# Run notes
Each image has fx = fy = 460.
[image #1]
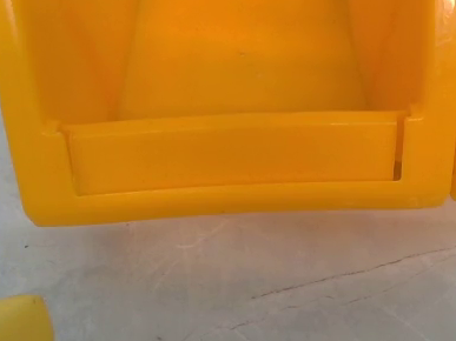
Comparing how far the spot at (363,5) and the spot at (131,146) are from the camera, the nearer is the spot at (131,146).
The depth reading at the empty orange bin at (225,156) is 13 centimeters.
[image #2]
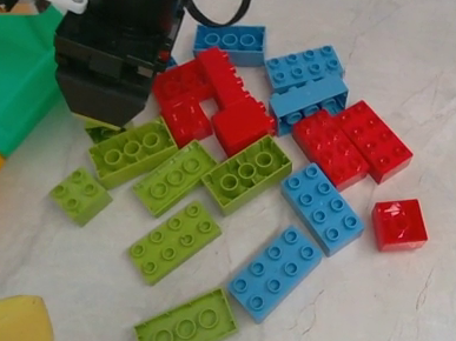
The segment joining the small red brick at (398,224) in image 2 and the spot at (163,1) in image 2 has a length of 22 centimeters.
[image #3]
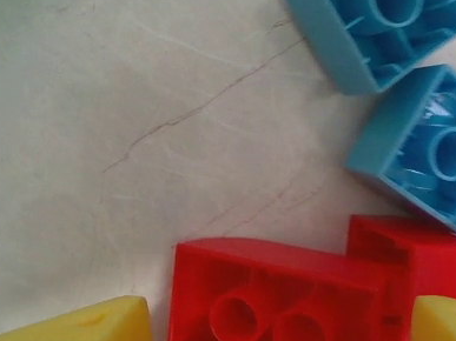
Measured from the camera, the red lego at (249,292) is 10 centimeters away.
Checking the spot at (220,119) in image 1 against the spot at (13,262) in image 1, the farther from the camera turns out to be the spot at (13,262) in image 1.
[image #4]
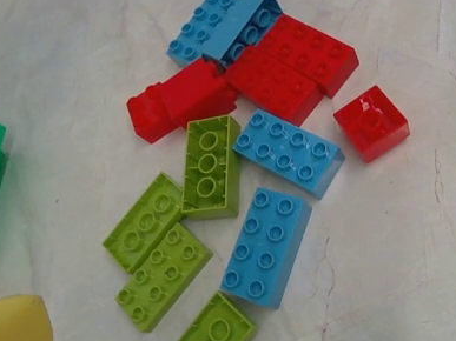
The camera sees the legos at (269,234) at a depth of 26 centimeters.
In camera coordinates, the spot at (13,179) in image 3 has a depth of 11 centimeters.
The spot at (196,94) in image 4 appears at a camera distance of 31 centimeters.
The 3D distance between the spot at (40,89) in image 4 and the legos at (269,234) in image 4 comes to 28 centimeters.
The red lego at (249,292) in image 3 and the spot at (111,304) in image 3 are 3 centimeters apart.
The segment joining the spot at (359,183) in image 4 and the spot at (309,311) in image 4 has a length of 8 centimeters.
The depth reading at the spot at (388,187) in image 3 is 11 centimeters.
